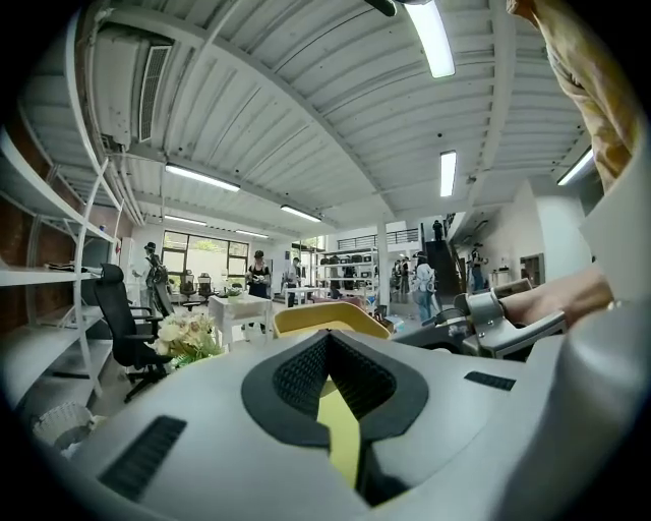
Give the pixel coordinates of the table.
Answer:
(342, 439)

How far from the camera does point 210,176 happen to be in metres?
1.937

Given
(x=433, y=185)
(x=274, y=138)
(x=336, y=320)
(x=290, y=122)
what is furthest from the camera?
(x=433, y=185)

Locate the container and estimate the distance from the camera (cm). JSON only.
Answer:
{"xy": [329, 319], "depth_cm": 27.0}

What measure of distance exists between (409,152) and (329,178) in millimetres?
1590

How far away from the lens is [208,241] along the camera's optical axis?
5.221m

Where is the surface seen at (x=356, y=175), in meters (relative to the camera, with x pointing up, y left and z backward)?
(1.672, -0.588, -2.818)

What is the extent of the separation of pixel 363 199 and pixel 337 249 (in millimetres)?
2143

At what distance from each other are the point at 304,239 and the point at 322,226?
0.819m

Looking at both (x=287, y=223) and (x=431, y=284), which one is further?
(x=287, y=223)

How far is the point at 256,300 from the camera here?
187.4 cm

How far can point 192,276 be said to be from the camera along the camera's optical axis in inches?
187.81

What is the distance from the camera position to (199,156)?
1.850m

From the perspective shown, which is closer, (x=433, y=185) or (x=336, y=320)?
(x=336, y=320)

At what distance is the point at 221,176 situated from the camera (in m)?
2.381

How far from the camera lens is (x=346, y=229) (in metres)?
5.213

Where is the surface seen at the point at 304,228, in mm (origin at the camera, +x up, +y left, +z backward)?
(1185, 867, -5824)

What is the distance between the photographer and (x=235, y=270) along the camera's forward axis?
5361 mm

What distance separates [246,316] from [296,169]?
2.604m
